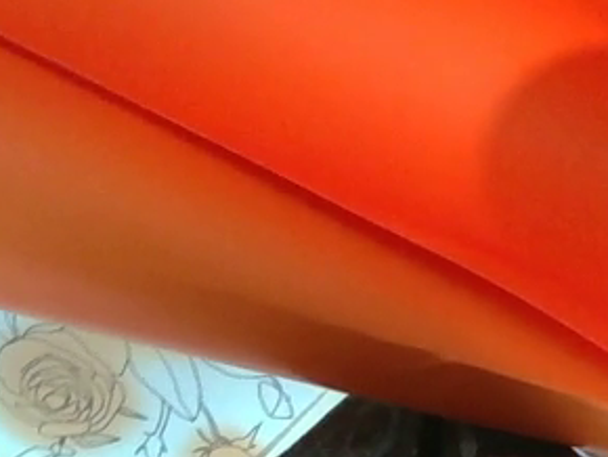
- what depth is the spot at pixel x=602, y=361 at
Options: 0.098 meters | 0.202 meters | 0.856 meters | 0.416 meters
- 0.098 meters
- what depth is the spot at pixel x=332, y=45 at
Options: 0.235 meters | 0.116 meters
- 0.116 meters
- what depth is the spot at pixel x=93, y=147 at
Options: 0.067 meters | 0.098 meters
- 0.098 meters
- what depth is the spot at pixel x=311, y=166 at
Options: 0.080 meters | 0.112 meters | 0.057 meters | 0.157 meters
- 0.112 meters
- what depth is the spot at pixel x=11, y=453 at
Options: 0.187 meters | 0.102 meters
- 0.187 meters
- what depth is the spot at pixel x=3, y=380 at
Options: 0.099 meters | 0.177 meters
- 0.177 meters
